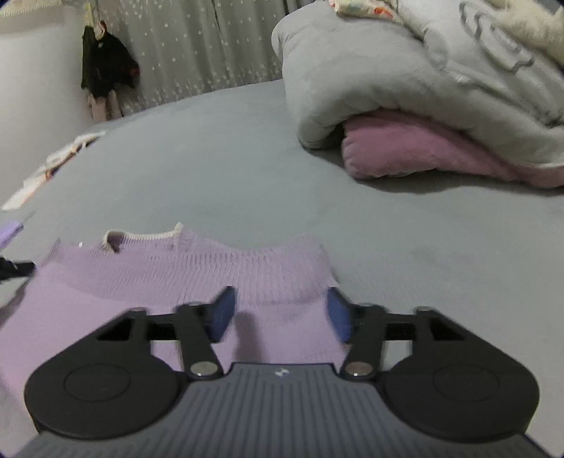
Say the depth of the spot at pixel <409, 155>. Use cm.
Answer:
approximately 28.4 cm
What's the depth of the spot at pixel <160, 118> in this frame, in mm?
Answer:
approximately 885 mm
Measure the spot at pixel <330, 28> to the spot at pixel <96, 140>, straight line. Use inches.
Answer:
approximately 44.6 in
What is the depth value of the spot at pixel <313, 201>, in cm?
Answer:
approximately 31.0 cm
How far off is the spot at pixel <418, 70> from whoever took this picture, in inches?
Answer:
approximately 9.5 in
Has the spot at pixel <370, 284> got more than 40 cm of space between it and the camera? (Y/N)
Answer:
N
